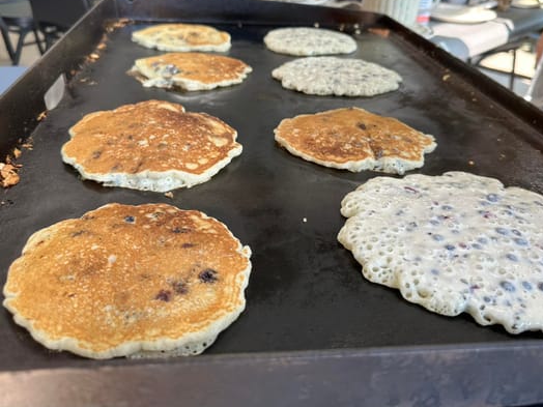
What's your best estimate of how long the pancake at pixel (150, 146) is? About 13.0 cm, I think.
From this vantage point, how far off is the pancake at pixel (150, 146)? I'd say 52.2 cm.
